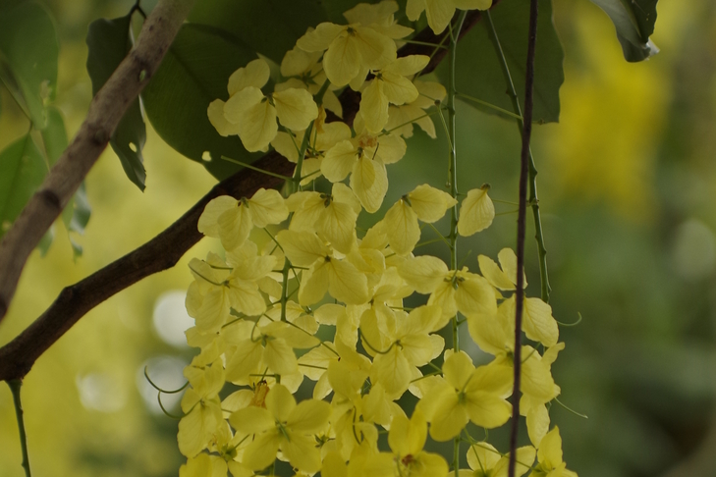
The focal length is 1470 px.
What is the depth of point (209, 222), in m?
0.751
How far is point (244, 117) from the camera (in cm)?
76.0
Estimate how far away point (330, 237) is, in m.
0.745
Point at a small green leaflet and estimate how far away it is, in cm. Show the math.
Pixel: (100, 70)
Edges: (101, 20), (140, 190)
Size in the image = √((140 − 101)² + (190 − 20)²) = 174 px
Real size ≈ 10.4 cm
Distance = focal length × real size / size in the image = 1470 × 10.4 / 174 = 87.9 cm
